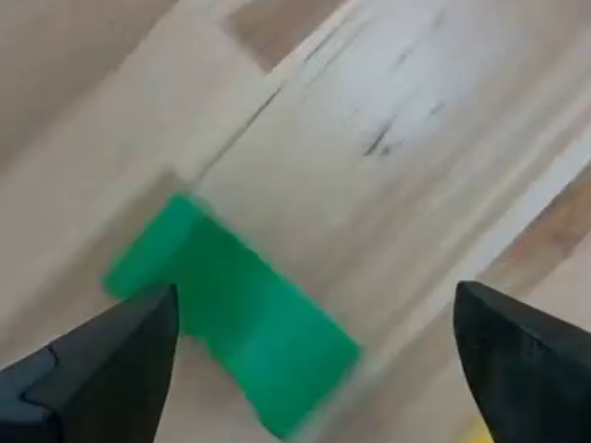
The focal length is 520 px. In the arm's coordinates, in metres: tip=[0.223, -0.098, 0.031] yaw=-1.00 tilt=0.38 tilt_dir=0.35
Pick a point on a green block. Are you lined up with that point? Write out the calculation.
Green block: pixel (273, 338)
Spot straight below the gripper: (301, 290)
Offset right in the picture ~ -0.007 m
Offset up in the picture ~ -0.013 m
Picture right, in the arm's axes = (cos(yaw), sin(yaw)) = (cos(-1.00), sin(-1.00)) = (0.540, -0.841)
Picture up, in the arm's axes = (-sin(yaw), cos(yaw)) = (0.841, 0.540)
Move = offset right * picture right + offset up * picture up = -0.007 * (0.540, -0.841) + (-0.013) * (0.841, 0.540) = (-0.015, -0.001) m
New position = tip + move = (0.223, -0.098) + (-0.015, -0.001) = (0.208, -0.099) m
Distance to move = sqrt((-0.015)**2 + (-0.001)**2) = 0.015 m
Lined up (within 0.02 m)? 0.015 < 0.02, so yes
